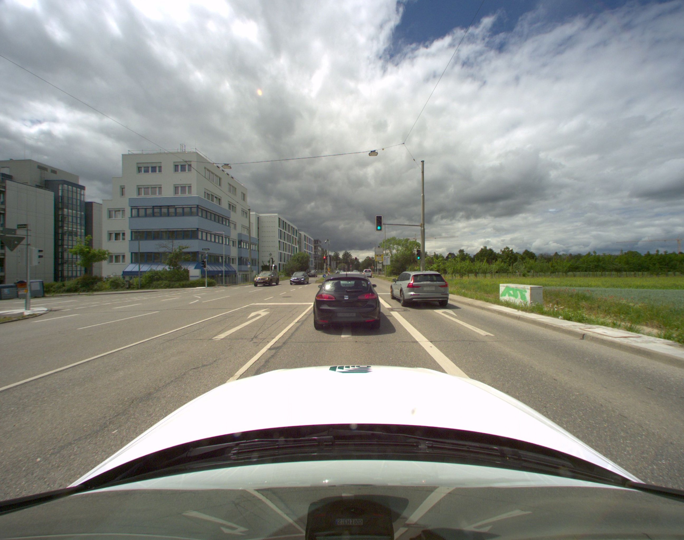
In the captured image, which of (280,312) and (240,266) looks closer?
(280,312)

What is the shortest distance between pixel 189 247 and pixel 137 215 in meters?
10.3

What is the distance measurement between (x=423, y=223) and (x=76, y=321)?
21569 mm

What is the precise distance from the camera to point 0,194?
1616 inches

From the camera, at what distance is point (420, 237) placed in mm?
22246

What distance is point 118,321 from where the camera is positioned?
851 cm

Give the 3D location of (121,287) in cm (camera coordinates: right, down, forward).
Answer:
(-2687, 223, 3054)

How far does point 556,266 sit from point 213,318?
74.6 metres

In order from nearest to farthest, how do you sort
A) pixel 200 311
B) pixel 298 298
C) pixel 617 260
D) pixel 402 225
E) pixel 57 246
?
pixel 200 311 < pixel 298 298 < pixel 402 225 < pixel 57 246 < pixel 617 260

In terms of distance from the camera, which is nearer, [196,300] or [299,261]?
[196,300]

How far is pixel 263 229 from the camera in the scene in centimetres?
7862

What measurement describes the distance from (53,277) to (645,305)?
2997 inches

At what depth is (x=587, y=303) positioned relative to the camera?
45.1ft

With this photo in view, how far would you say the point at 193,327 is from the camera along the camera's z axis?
7143 mm

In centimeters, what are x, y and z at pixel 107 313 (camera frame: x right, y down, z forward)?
(-975, 183, 1045)

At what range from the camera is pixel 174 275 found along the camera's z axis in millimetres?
30666

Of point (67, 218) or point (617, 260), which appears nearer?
point (67, 218)

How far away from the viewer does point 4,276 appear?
40557 millimetres

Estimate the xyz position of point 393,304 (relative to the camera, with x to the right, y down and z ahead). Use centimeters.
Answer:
(209, 156, 1136)

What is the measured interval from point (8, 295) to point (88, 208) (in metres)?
34.7

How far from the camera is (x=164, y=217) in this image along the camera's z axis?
4053 centimetres

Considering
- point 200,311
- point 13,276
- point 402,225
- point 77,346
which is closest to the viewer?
point 77,346

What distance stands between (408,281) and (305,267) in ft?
176
